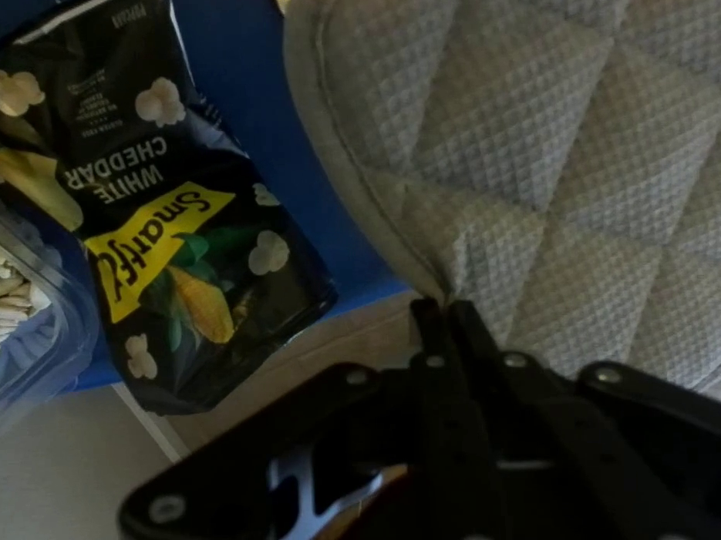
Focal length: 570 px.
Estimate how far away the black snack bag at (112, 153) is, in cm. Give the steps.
Real span ≈ 16.2 cm
Edge pixels: (17, 40), (276, 349)
Apparent span = sqrt((276 - 17)^2 + (349 - 40)^2) = 403 px
Depth = focal length * real span / apparent span = 570 * 16.2 / 403 = 22.9 cm
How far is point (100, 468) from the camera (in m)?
1.053
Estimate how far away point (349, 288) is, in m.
0.325
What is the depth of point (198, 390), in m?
0.218
